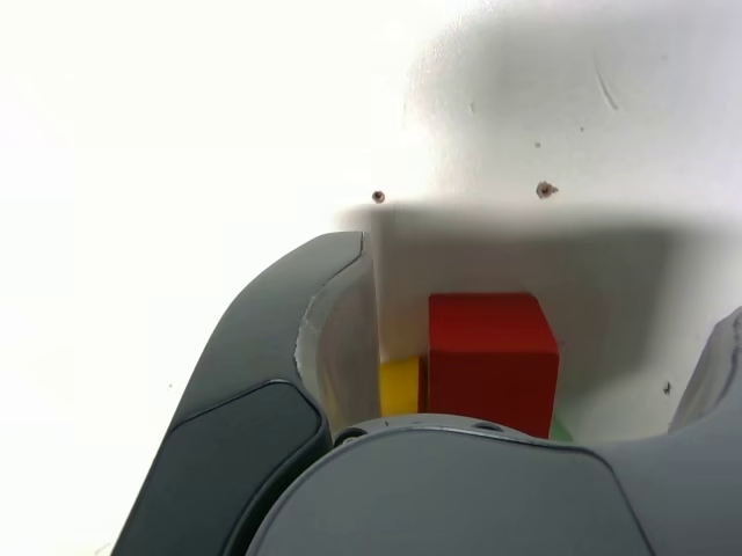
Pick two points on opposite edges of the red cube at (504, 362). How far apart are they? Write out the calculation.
Real span ≈ 3.9 cm
Opposite edges: (428, 354), (558, 368)
Span in pixels = √((558 - 428)² + (368 - 354)²) = 131 px
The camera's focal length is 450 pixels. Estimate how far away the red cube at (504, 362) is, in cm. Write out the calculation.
Distance = focal length × real span / span in pixels = 450 × 3.9 / 131 = 13.4 cm
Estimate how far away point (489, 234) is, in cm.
16.6
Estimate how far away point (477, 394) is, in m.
0.139
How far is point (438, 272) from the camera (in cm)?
17.4
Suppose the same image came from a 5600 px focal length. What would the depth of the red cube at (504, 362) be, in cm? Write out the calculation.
Distance = focal length × real span / span in pixels = 5600 × 3.9 / 131 = 166.7 cm
